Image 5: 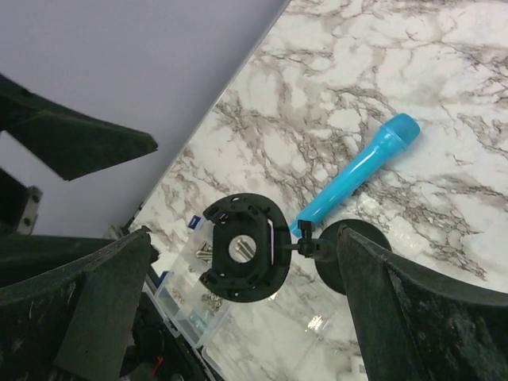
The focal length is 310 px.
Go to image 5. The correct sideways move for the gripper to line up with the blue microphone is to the right.
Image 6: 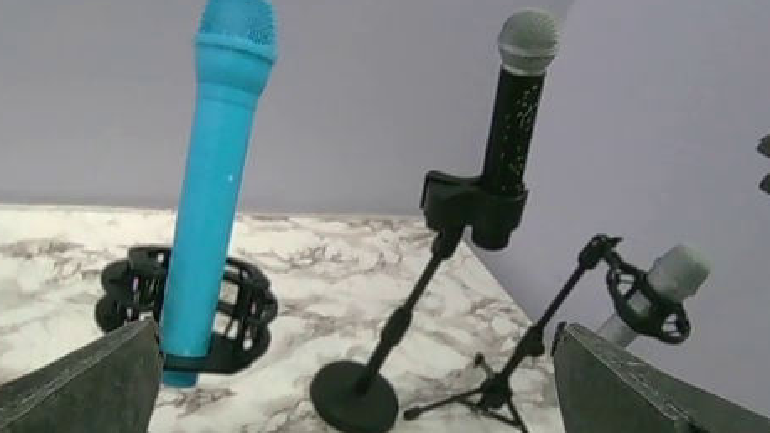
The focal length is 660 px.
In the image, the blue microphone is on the left.
